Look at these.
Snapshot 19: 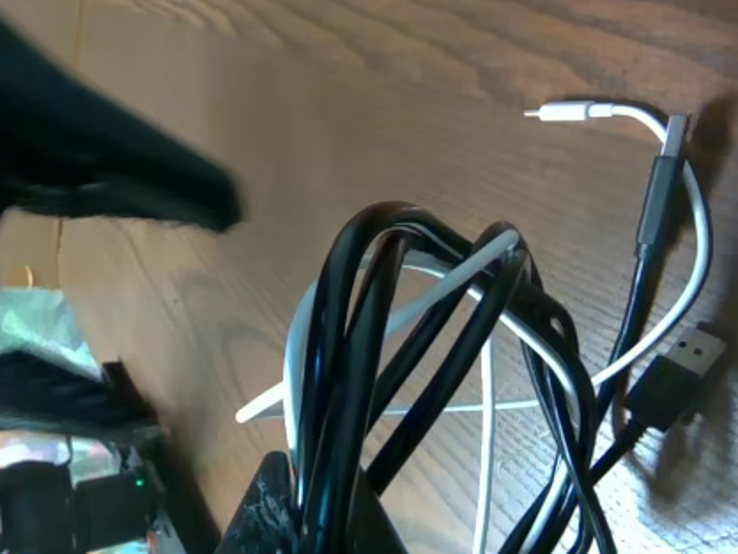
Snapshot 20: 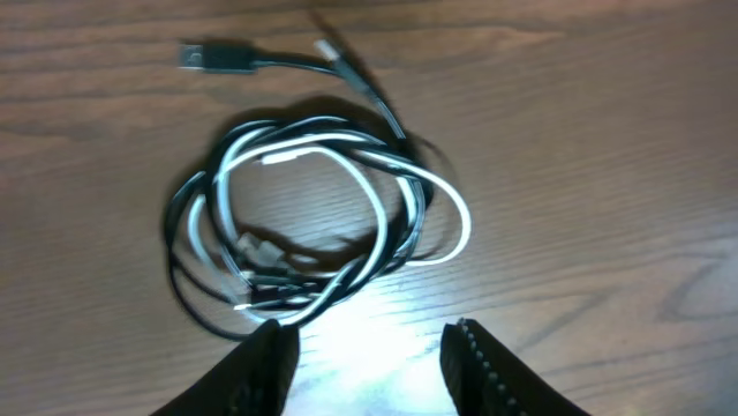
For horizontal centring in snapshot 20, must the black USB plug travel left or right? right
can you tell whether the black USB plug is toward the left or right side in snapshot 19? right
